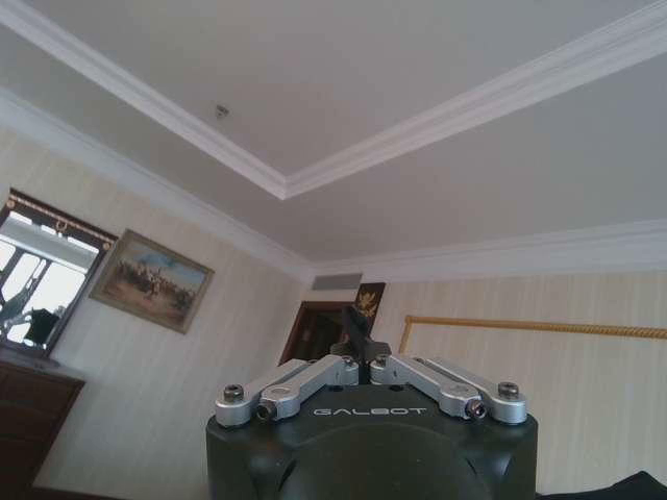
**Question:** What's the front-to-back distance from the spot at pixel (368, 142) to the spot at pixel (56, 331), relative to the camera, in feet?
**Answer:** 2.1 ft

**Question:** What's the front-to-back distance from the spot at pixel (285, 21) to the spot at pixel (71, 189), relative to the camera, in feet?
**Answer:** 4.5 ft

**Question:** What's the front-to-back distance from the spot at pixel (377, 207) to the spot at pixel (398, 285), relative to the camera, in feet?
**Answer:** 1.5 ft

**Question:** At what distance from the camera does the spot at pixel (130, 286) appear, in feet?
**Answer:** 10.5 ft

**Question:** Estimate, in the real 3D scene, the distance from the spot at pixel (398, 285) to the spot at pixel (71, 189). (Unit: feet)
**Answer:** 8.4 ft

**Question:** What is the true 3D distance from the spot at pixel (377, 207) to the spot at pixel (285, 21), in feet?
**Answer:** 4.2 ft

